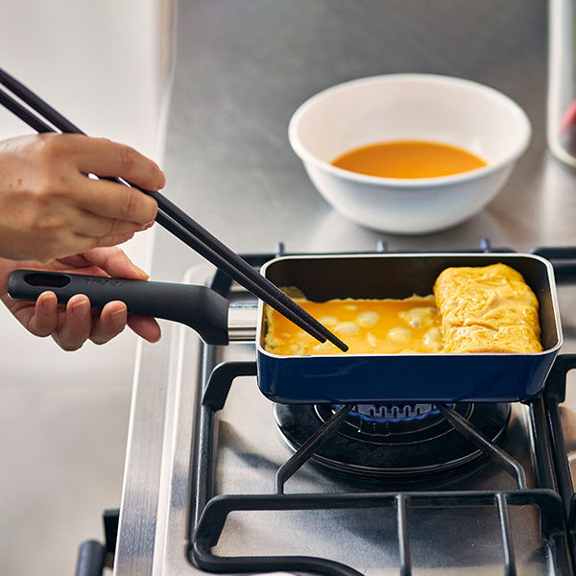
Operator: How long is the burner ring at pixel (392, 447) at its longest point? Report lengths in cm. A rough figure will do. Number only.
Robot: 13
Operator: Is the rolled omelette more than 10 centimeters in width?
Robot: no
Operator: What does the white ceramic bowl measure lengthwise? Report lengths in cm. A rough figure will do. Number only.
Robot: 18
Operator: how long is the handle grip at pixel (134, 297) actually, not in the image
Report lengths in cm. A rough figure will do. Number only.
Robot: 13
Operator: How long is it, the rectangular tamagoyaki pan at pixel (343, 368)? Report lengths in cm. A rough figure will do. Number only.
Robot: 32
